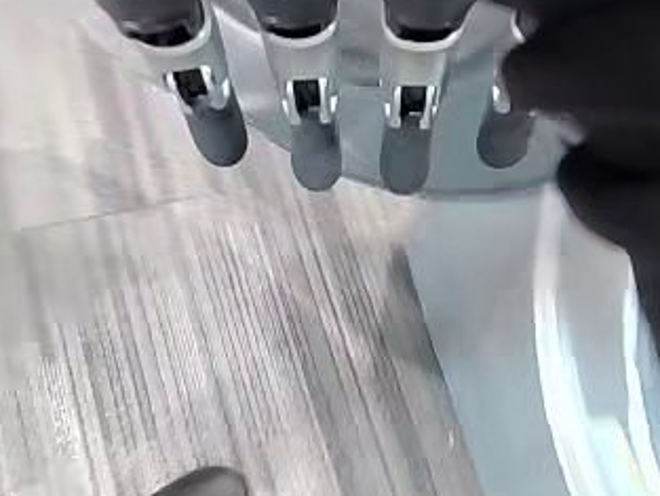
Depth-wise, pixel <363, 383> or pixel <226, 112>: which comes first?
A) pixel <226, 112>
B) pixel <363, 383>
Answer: A) pixel <226, 112>
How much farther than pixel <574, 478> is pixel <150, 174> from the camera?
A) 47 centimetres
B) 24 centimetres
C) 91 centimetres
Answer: B) 24 centimetres
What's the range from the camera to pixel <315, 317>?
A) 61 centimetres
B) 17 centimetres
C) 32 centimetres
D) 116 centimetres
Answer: A) 61 centimetres
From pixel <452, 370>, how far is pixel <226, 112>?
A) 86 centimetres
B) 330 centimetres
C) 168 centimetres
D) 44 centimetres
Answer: D) 44 centimetres
